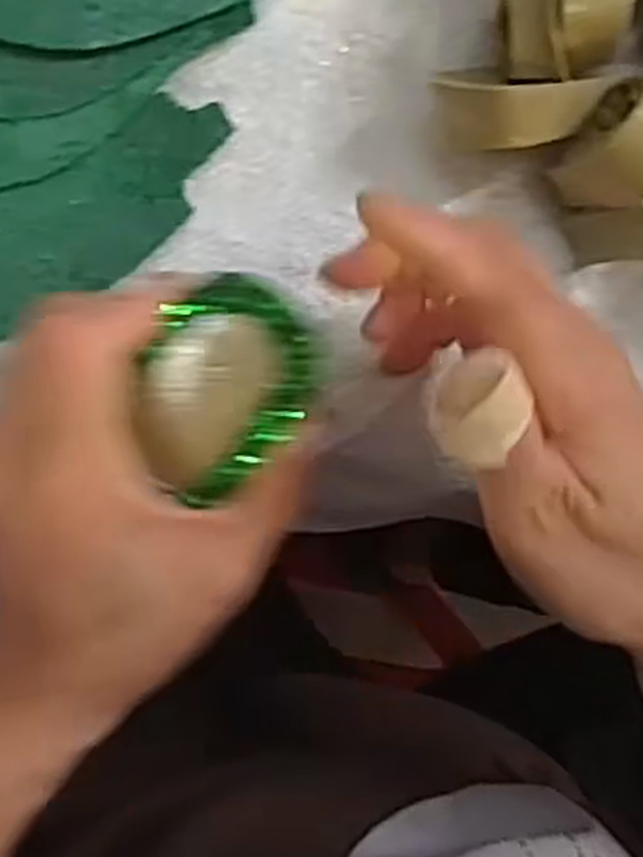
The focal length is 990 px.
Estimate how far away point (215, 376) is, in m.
0.240
